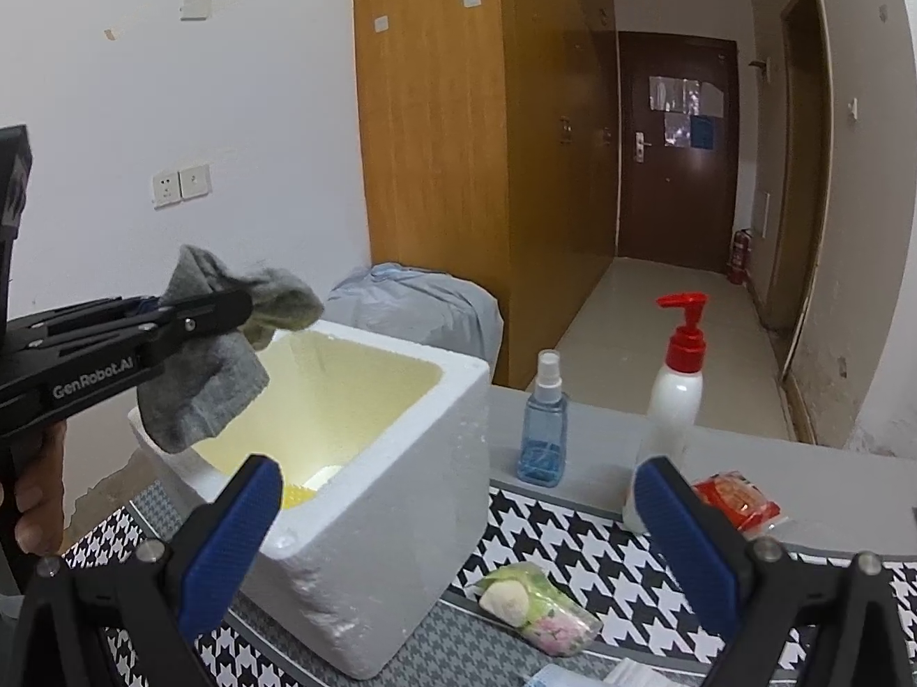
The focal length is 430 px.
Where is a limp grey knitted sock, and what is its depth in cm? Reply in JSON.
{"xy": [206, 384], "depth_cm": 17.5}
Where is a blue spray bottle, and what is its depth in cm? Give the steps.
Location: (542, 419)
Opposite edges: (523, 415), (568, 421)
Apparent size = √((568 − 523)² + (421 − 415)²) = 45 px
True size ≈ 3.9 cm
Distance from the camera = focal length × true size ÷ apparent size = 430 × 3.9 ÷ 45 = 37.3 cm
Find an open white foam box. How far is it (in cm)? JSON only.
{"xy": [380, 531], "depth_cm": 18.5}
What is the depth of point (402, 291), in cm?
147.7
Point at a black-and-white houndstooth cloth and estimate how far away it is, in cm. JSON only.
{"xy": [596, 552], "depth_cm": 30.0}
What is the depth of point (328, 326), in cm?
32.9
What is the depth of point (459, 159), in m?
1.33
